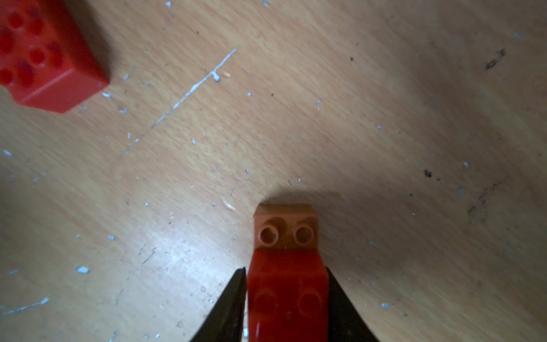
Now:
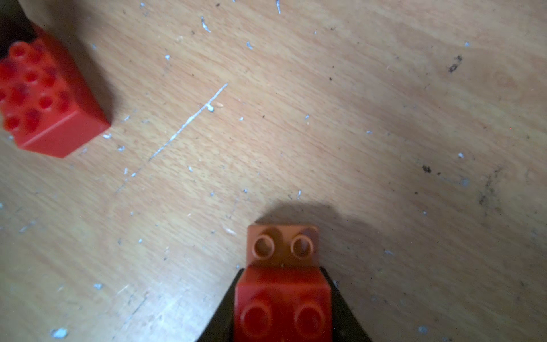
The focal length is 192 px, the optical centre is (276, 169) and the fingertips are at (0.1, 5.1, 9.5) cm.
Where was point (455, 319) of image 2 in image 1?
[414, 301]
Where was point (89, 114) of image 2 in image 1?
[85, 72]
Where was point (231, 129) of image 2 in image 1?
[237, 105]
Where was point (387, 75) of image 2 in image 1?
[415, 64]
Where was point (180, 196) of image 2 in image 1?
[183, 168]
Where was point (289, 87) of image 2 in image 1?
[304, 63]
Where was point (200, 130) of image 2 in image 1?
[205, 101]
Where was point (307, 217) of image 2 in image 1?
[303, 202]
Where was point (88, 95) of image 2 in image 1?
[81, 45]
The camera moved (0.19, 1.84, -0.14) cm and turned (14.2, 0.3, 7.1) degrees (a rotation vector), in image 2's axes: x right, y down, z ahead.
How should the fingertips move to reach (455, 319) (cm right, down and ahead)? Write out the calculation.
In image 1: (414, 301)
Lens distortion: small
Without the rotation = (414, 301) rotated by (-14.2, -0.3, -7.1) degrees = (466, 362)
Parallax in y = 362 - 319 = 43 px
Pixels from centre = 362 - 169 = 193 px
Depth = (focal length * move down - pixels from centre * move ahead) / parallax = (192 * 1.84 - 193 * (-0.14)) / 43 = (353.28 - (-27.02)) / 43 = 380.3 / 43 = 8.8 cm
Right of the camera ~ 8.3 cm
Down from the camera ~ 6.5 cm
From the fingertips = (right, down, depth) - fingertips = (8.3, 6.5, 8.8) - (0.1, 5.1, 9.5) = (8.2, 1.4, -0.7) cm
Between the fingers? no
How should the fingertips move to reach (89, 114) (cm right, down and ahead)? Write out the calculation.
In image 1: (85, 72)
Lens distortion: small
Without the rotation = (85, 72) rotated by (-14.2, -0.3, -7.1) degrees = (90, 148)
Parallax in y = 148 - 114 = 34 px
Pixels from centre = 148 - 169 = -21 px
Depth = (focal length * move down - pixels from centre * move ahead) / parallax = (192 * 1.84 - (-21) * (-0.14)) / 34 = (353.28 - 2.94) / 34 = 350.34 / 34 = 10.3 cm
Right of the camera ~ -10.1 cm
Down from the camera ~ -2.7 cm
From the fingertips = (right, down, depth) - fingertips = (-10.1, -2.7, 10.3) - (0.1, 5.1, 9.5) = (-10.2, -7.8, 0.8) cm
Between the fingers? no
